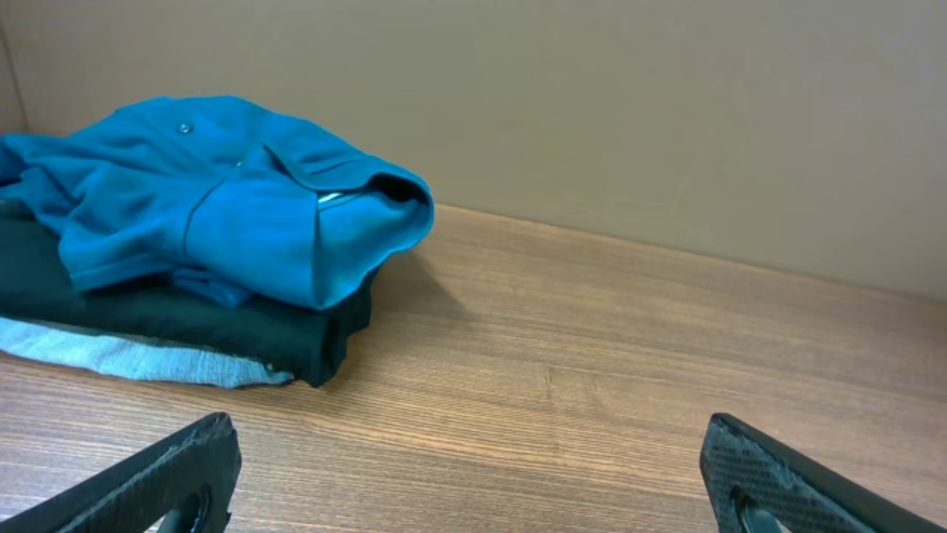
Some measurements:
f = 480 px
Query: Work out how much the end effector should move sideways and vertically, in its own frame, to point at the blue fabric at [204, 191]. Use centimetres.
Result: left: 17.5; down: 2.0
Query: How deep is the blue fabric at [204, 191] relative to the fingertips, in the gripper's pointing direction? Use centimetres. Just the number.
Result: 23.0
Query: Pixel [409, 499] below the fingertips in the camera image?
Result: yes
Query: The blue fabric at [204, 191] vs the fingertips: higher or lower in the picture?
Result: higher
